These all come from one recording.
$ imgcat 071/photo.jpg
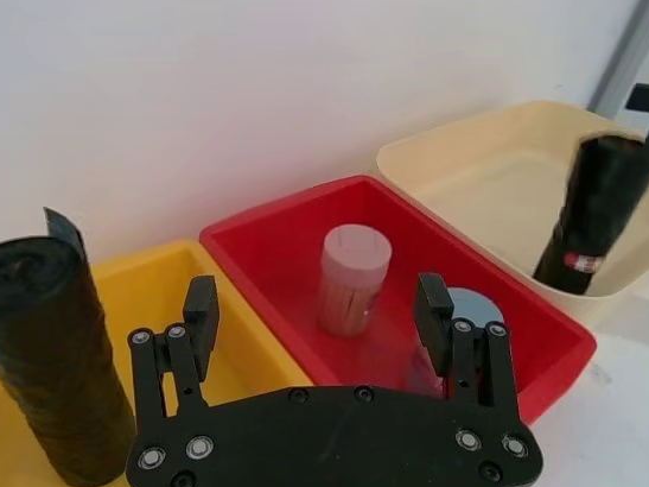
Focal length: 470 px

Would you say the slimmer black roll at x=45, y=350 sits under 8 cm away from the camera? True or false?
False

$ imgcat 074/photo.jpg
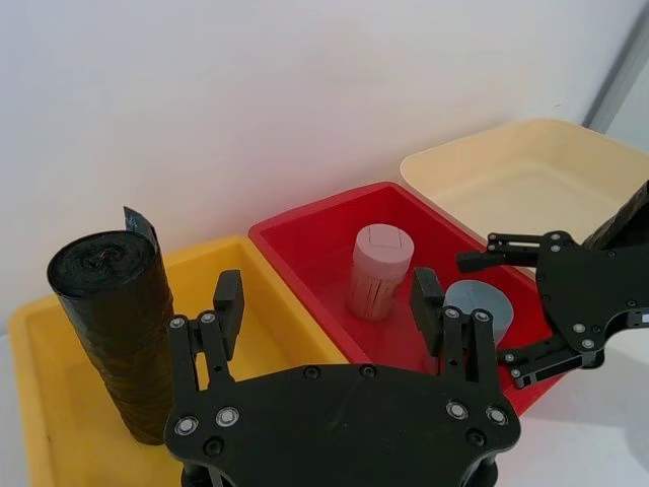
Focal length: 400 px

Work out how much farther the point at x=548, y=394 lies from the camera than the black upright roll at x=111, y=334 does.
That's about 15.1 cm.

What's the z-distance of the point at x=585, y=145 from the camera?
Depth: 59.5 cm.

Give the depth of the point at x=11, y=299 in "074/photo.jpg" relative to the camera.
Roughly 34.0 cm.

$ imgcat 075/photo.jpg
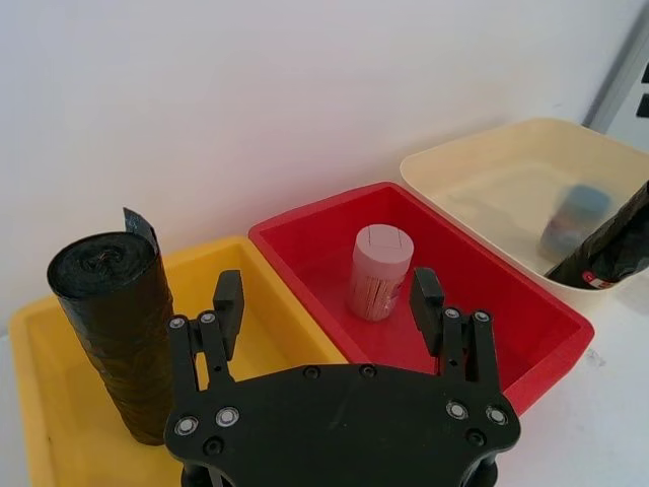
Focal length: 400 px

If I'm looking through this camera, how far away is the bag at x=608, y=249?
It's 34.1 cm away.

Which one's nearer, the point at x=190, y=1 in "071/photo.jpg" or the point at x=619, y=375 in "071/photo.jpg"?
The point at x=190, y=1 in "071/photo.jpg", by the look of it.

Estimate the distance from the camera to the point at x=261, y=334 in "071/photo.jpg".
Looks like 28.8 cm.

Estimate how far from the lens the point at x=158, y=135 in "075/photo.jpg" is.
Approximately 33.4 cm.

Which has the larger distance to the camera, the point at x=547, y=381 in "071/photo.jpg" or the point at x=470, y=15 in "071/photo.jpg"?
I'd go with the point at x=470, y=15 in "071/photo.jpg".

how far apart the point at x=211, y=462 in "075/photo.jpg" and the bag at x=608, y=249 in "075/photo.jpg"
~37.1 cm

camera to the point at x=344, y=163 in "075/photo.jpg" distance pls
48.1 cm from the camera.

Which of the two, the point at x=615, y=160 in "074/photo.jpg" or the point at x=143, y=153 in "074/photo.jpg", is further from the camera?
That would be the point at x=615, y=160 in "074/photo.jpg".

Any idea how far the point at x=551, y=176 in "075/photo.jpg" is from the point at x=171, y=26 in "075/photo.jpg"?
It's about 58.1 cm.

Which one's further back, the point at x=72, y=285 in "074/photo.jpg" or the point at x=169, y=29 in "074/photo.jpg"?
Looks like the point at x=169, y=29 in "074/photo.jpg".

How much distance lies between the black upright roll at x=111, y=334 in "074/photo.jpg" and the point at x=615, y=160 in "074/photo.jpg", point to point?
Looks like 66.6 cm.

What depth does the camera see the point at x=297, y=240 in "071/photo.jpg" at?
I'd say 42.7 cm.

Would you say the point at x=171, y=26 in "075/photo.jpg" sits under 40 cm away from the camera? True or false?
True

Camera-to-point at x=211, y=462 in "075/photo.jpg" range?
Its depth is about 9.1 cm.

